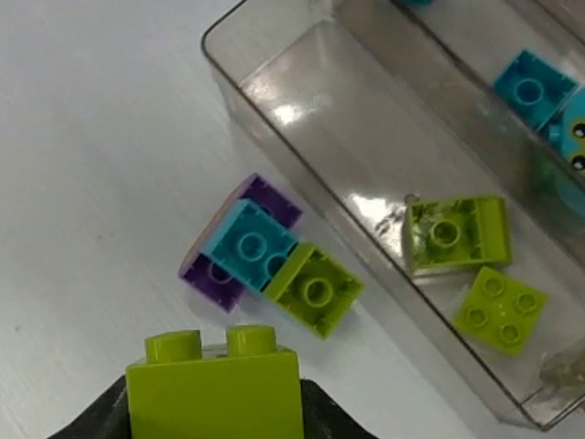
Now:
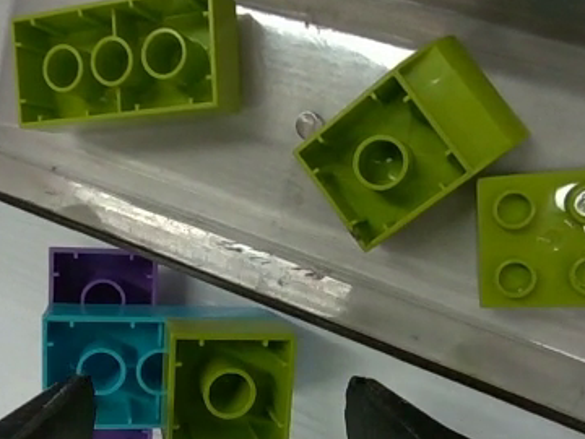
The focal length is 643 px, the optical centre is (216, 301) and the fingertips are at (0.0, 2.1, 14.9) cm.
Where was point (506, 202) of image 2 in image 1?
[490, 281]
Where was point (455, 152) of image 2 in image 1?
[482, 247]
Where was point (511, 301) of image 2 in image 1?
[469, 325]
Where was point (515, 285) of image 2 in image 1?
[475, 319]
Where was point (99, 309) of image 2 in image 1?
[269, 217]
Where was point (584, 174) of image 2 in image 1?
[531, 291]
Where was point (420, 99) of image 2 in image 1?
[479, 216]
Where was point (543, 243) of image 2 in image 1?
[498, 308]
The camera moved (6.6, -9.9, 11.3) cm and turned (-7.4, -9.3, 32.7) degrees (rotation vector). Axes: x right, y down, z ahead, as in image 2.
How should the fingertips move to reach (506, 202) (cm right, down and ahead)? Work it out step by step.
Match in image 1: (490, 281)
Lens distortion: small
With the camera's turn undone = (490, 281) rotated by (7.4, 9.3, -32.7) degrees = (541, 2)
Disparity in y = 2 - 202 = -200 px
Pixels from centre = 2 - 301 = -299 px
Depth = (focal length × move down - pixels from centre × move ahead) / disparity = (643 × (-9.9) - (-299) × 11.3) / (-200) = (-6365.7 - (-3378.7)) / (-200) = -2987 / (-200) = 14.9 cm
Right of the camera = (x - centre x) × depth / focal length = (506 - 216) × 14.9 / 643 = 6.7 cm
Down from the camera = (y - centre y) × depth / focal length = (202 - 301) × 14.9 / 643 = -2.3 cm
From the fingertips = (right, down, depth) - fingertips = (6.7, -2.3, 14.9) - (0.0, 2.1, 14.9) = (6.7, -4.4, 0.0) cm
Is that point where the fingertips would close? no
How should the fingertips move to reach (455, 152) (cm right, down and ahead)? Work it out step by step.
Match in image 1: (482, 247)
Lens distortion: small
With the camera's turn undone = (482, 247) rotated by (7.4, 9.3, -32.7) degrees = (513, -25)
Disparity in y = -25 - 152 = -177 px
Pixels from centre = -25 - 301 = -326 px
Depth = (focal length × move down - pixels from centre × move ahead) / disparity = (643 × (-9.9) - (-326) × 11.3) / (-177) = (-6365.7 - (-3683.8)) / (-177) = -2681.9 / (-177) = 15.2 cm
Right of the camera = (x - centre x) × depth / focal length = (455 - 216) × 15.2 / 643 = 5.6 cm
Down from the camera = (y - centre y) × depth / focal length = (152 - 301) × 15.2 / 643 = -3.5 cm
From the fingertips = (right, down, depth) - fingertips = (5.6, -3.5, 15.2) - (0.0, 2.1, 14.9) = (5.6, -5.6, 0.3) cm
Is that point where the fingertips would close? no
